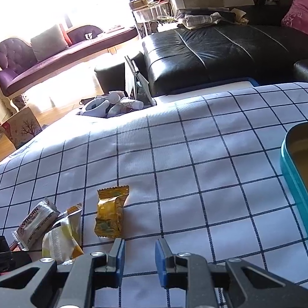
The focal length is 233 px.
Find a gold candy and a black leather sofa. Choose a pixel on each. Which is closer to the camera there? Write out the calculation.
Gold candy: at (110, 216), depth ≈ 21.0 cm
Black leather sofa: at (229, 50), depth ≈ 92.9 cm
Comparison: 21.0 < 92.9
Closer: gold candy
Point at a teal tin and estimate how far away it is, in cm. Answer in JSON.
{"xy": [300, 199], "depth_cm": 15.7}
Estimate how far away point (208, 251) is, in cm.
18.1
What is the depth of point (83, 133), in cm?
31.4
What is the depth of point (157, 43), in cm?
136.6
